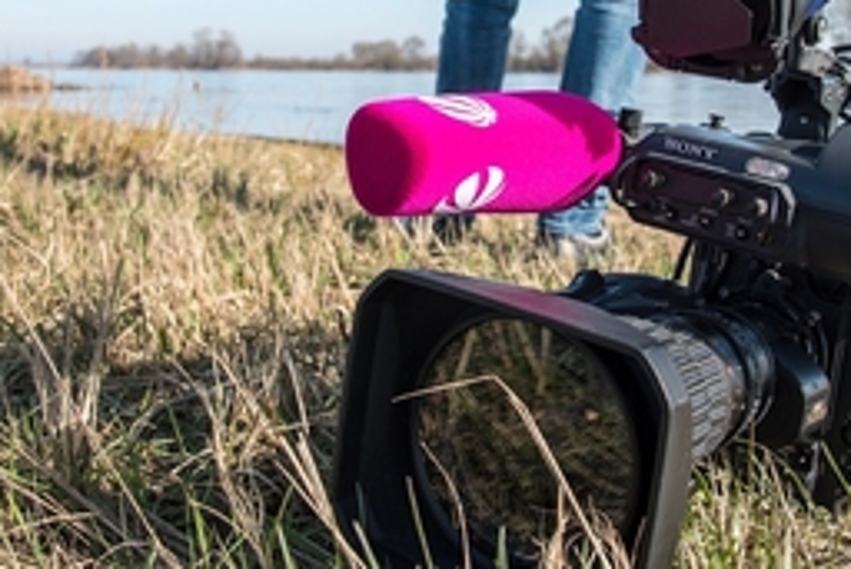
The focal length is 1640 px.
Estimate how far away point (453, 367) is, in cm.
77.6
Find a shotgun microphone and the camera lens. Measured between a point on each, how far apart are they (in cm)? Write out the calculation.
Shotgun microphone: at (480, 151), depth ≈ 69.5 cm
Camera lens: at (523, 437), depth ≈ 76.2 cm
Offset across the image ≈ 13.7 cm
Depth offset = 76.2 - 69.5 = 6.7 cm
Straight-line distance = sqrt(offset across the image^2 + depth offset^2) = sqrt(13.7^2 + 6.7^2) = 15.3 cm
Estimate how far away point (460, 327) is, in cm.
76.3
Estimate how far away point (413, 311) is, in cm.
79.0
